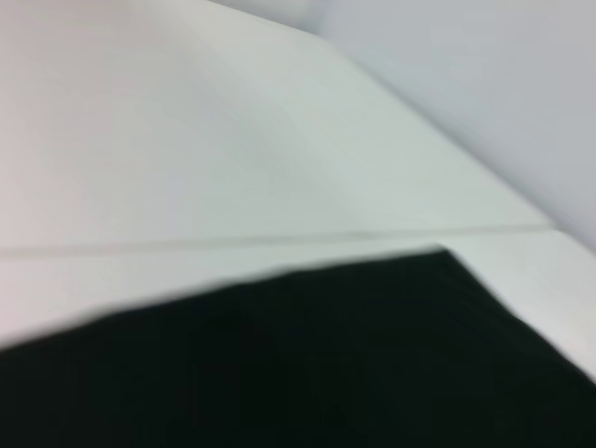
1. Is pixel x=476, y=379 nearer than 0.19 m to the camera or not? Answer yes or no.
No.
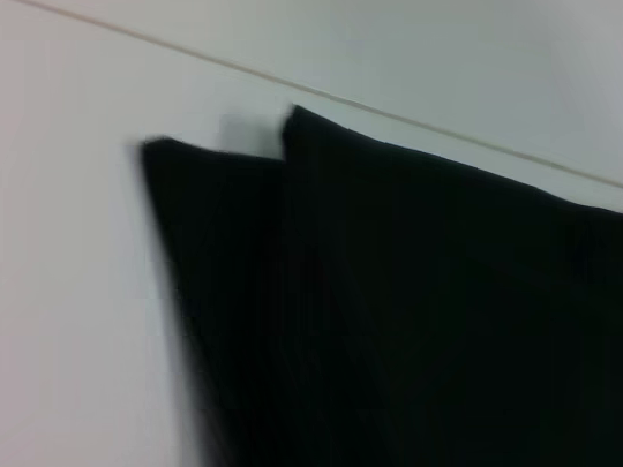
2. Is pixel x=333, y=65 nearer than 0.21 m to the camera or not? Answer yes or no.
No.
